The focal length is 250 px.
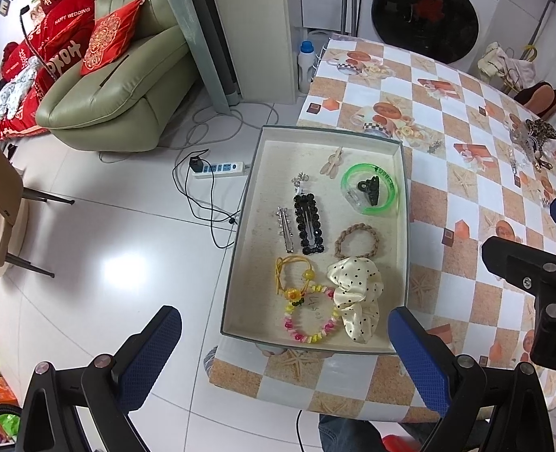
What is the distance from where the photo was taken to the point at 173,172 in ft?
3.374

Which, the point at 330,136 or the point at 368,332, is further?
the point at 330,136

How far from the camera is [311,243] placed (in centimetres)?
31.1

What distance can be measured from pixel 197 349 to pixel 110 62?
4.174 feet

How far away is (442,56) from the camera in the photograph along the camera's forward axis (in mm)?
747

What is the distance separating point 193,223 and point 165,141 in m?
0.500

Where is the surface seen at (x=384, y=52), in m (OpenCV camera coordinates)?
(0.241, -0.404, 0.439)

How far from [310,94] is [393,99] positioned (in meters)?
0.157

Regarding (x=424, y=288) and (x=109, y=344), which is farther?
(x=109, y=344)

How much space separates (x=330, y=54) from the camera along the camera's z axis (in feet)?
1.471

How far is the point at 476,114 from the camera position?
37.1 centimetres

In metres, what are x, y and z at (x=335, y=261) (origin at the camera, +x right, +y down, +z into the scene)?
(0.071, 0.044, 0.305)

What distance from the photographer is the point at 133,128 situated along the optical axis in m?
0.794

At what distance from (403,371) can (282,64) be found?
1088 mm

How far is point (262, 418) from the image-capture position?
71.3 cm

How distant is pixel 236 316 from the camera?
11.40 inches

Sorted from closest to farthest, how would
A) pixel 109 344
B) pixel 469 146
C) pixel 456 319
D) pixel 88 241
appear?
pixel 456 319, pixel 469 146, pixel 109 344, pixel 88 241

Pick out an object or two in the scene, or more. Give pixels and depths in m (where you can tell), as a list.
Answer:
- red cushion (66, 20)
- green sofa (119, 97): 0.623 m
